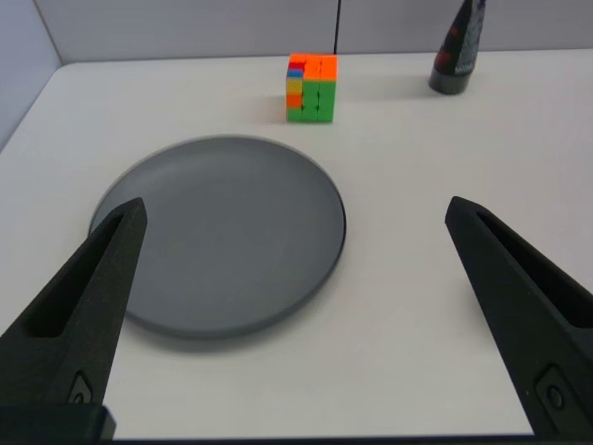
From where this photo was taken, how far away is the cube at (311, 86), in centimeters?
Close to 44.1 centimeters.
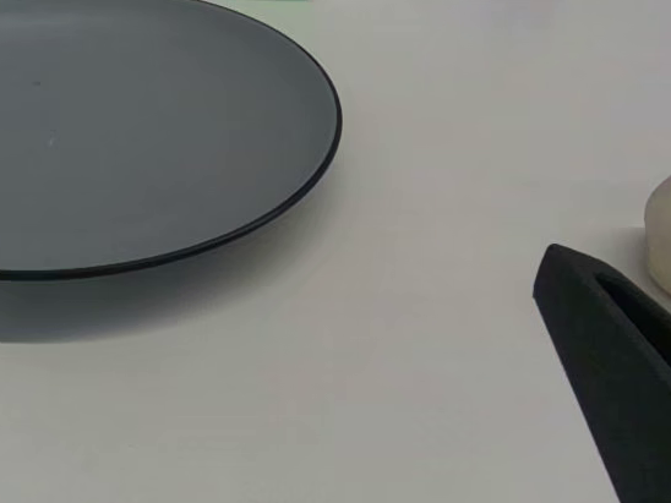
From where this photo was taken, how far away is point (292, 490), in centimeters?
Close to 20.8 centimeters.
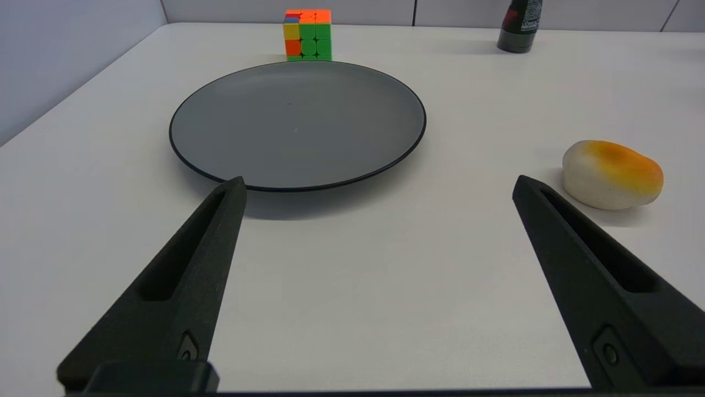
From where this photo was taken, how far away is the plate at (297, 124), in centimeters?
Close to 33.3 centimeters.
